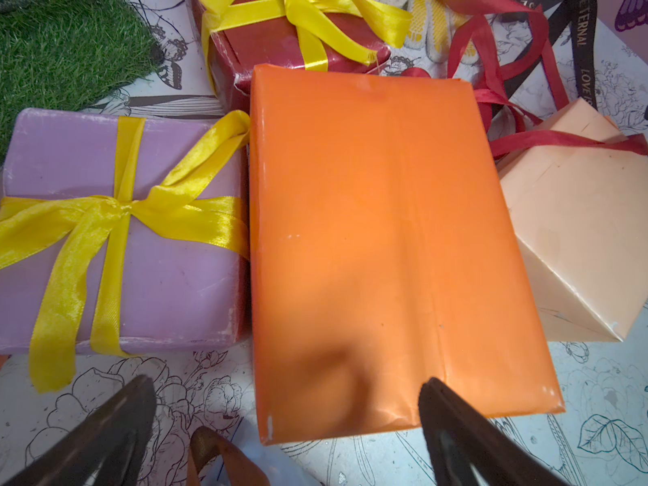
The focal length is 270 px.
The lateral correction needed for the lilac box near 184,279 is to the left.
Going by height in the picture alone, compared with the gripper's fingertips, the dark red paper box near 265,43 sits higher.
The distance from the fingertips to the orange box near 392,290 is 6 cm.
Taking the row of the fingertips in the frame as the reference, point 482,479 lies below it.
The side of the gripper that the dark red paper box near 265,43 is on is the left.
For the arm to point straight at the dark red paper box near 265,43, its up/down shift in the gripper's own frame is 12 cm up.
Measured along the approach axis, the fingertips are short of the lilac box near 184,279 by 6 cm.
